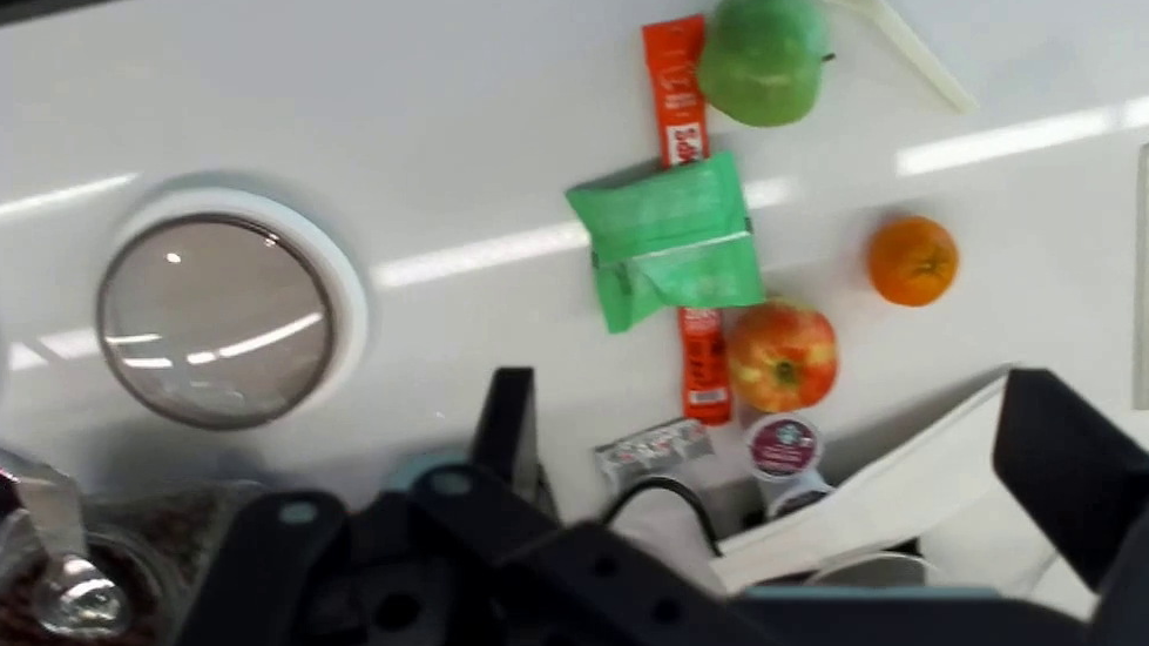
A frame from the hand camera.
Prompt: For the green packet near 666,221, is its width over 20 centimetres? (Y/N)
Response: N

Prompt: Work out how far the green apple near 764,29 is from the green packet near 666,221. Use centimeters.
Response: 11.6 centimetres

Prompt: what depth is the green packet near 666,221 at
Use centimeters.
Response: 49.1 centimetres

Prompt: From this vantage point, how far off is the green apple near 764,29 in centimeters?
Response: 43.1 centimetres

